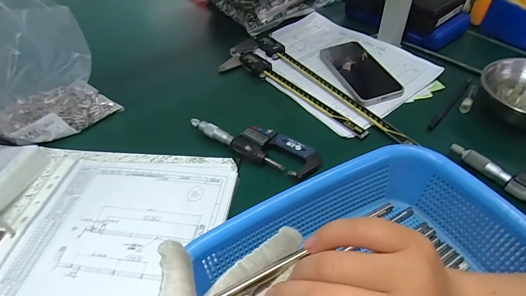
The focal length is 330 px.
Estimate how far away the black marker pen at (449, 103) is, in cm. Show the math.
Edge pixels: (472, 79), (428, 130)
Actual size parallel to the image plane ~ 9.8 cm
Size in the image = sqrt((472 - 428)**2 + (130 - 79)**2) = 67 px
Depth = focal length * actual size / size in the image = 330 * 9.8 / 67 = 48.3 cm
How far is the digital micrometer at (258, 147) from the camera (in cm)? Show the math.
Edge pixels: (192, 118), (318, 169)
Actual size parallel to the image plane ~ 18.3 cm
Size in the image = sqrt((318 - 192)**2 + (169 - 118)**2) = 136 px
Depth = focal length * actual size / size in the image = 330 * 18.3 / 136 = 44.4 cm
